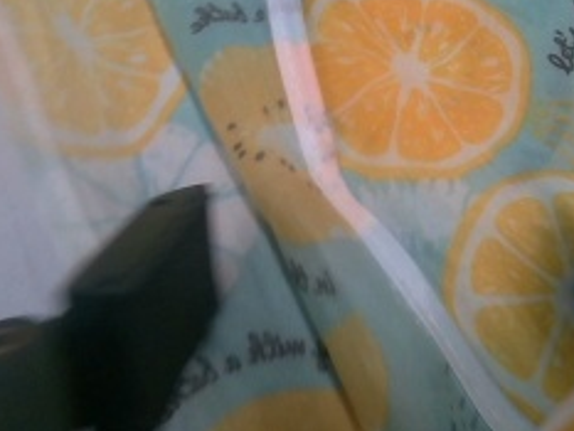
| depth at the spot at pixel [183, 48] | 12 centimeters. |
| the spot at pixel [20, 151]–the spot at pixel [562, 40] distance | 12 centimeters. |
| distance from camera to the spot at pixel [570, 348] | 10 centimeters. |
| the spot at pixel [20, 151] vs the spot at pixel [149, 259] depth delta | 5 centimeters. |
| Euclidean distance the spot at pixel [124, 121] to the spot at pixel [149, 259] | 6 centimeters. |
